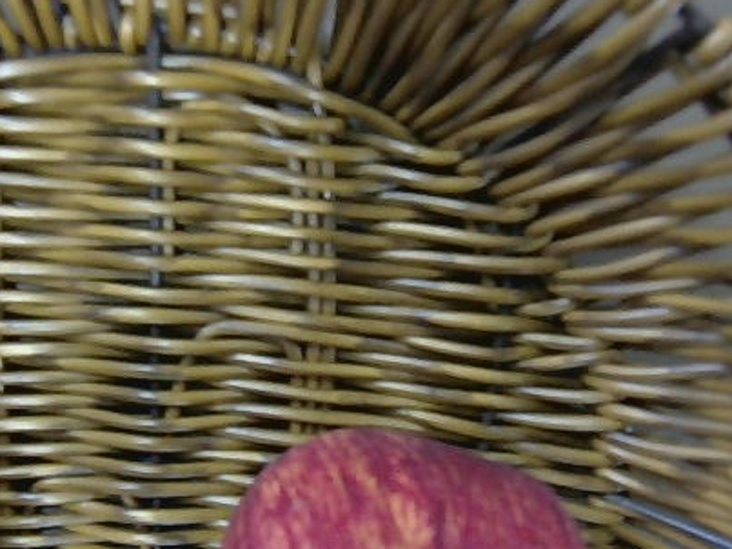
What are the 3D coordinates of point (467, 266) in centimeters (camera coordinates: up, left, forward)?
(0.2, -2.1, 17.6)

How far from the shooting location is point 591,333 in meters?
0.178

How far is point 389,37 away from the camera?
0.161 m

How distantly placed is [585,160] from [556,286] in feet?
0.097

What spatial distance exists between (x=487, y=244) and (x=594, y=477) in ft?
0.186

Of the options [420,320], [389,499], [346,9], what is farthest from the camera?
[420,320]

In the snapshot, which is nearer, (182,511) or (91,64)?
(91,64)

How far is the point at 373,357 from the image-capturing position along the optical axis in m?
0.183

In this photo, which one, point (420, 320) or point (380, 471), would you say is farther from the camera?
point (420, 320)

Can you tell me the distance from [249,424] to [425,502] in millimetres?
63

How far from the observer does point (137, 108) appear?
0.543 feet

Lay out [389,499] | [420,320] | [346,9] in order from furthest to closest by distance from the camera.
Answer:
[420,320]
[346,9]
[389,499]

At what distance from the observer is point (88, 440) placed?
183 millimetres

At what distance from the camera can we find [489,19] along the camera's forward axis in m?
0.152

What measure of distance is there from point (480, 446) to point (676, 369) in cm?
4.5

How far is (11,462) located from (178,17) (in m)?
0.104

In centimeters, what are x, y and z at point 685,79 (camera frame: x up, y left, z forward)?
(3.1, -5.1, 14.1)

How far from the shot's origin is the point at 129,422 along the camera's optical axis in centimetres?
18.1

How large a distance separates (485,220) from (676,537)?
77 mm

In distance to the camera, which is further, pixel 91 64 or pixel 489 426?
pixel 489 426

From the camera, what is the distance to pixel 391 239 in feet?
0.581

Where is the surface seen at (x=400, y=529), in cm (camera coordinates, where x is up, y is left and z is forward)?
(-4.0, -0.5, 13.0)

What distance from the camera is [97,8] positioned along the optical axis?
156 mm
